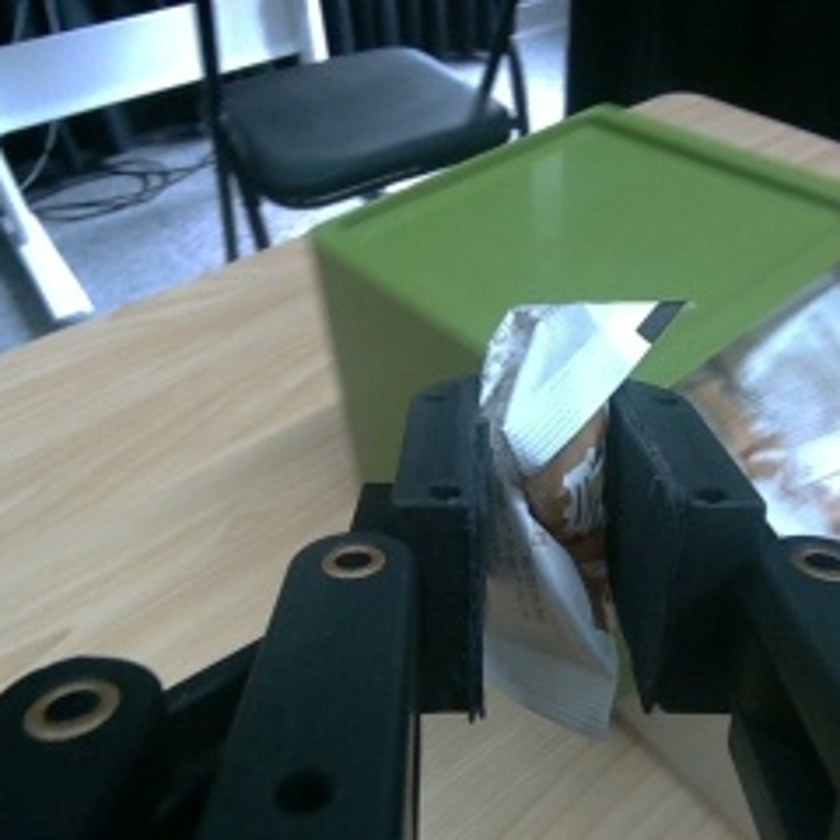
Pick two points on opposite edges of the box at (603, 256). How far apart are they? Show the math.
True span ≈ 16.6 cm
Endpoints: (333, 348), (830, 180)
Span in the image = √((830 - 333)² + (348 - 180)²) = 525 px
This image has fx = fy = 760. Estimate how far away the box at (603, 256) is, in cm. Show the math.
Depth = focal length × true span / span in the image = 760 × 16.6 / 525 = 24.0 cm
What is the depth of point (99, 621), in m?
0.28
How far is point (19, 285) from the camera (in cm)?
157.5
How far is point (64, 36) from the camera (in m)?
1.53
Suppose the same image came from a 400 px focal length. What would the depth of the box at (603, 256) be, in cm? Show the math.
Depth = focal length × true span / span in the image = 400 × 16.6 / 525 = 12.6 cm
